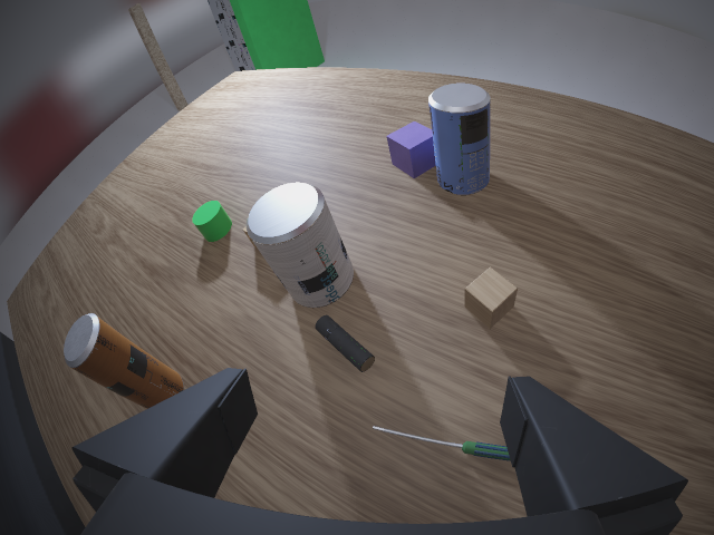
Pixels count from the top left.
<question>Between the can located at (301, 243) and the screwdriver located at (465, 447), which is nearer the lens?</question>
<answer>The screwdriver.</answer>
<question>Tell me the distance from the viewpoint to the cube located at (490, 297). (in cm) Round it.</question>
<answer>About 29 cm.</answer>
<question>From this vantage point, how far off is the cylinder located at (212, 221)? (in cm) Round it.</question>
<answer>About 46 cm.</answer>
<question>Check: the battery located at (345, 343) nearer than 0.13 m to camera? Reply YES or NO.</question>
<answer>NO.</answer>
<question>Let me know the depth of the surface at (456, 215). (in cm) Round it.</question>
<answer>About 40 cm.</answer>
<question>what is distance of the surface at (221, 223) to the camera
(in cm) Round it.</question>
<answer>About 47 cm.</answer>
